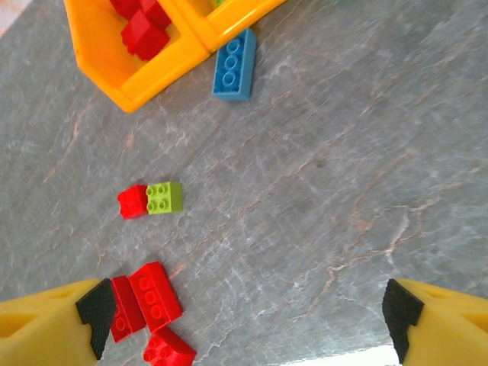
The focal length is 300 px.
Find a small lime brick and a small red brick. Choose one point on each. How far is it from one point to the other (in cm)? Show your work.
Small lime brick: at (165, 197), depth ≈ 31.4 cm
Small red brick: at (133, 201), depth ≈ 33.3 cm
Gap across the image ≈ 4.2 cm
Depth gap = 33.3 - 31.4 = 1.9 cm
Straight-line distance = √(gap across the image² + depth gap²) = √(4.2² + 1.9²) = 4.6 cm
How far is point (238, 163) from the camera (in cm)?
29.9
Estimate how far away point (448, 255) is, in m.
0.21
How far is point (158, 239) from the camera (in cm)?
33.8
